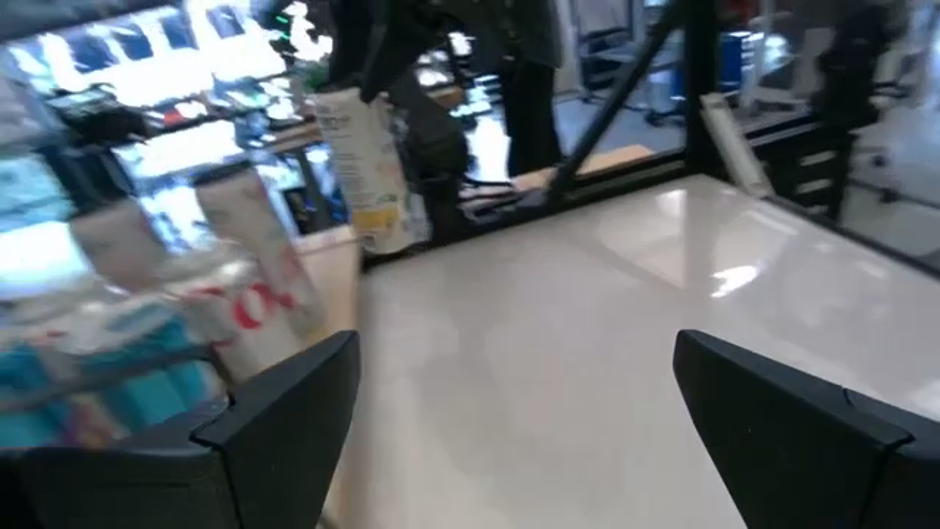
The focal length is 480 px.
the white can near x=115, y=237 left/right from fingers: left 29 centimetres
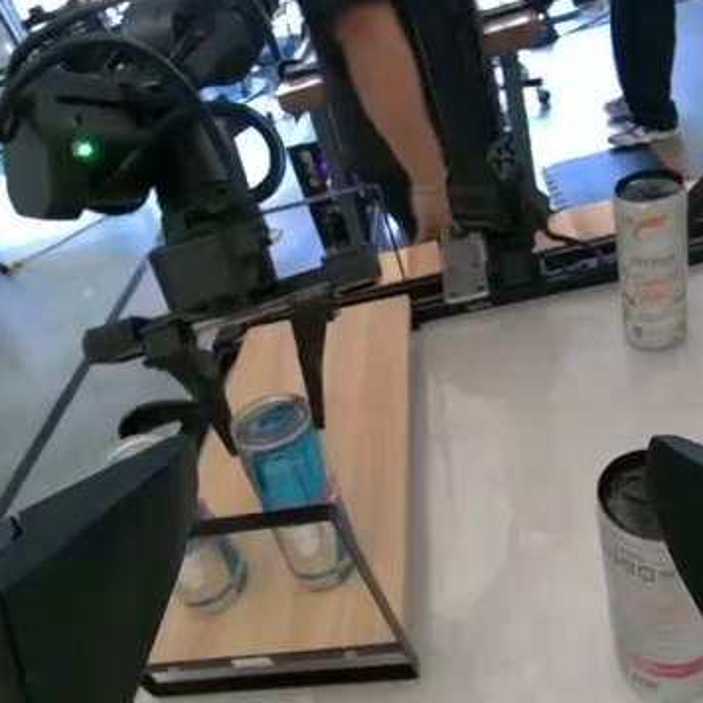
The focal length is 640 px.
the white can near x=662, y=636 left/right from fingers: right 14 centimetres
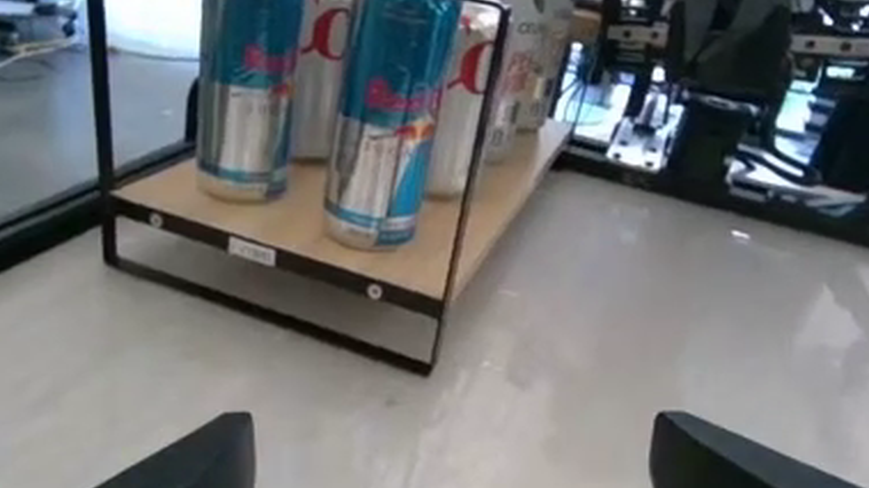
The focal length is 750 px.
the white can near x=329, y=14 left/right from fingers: left 4 centimetres
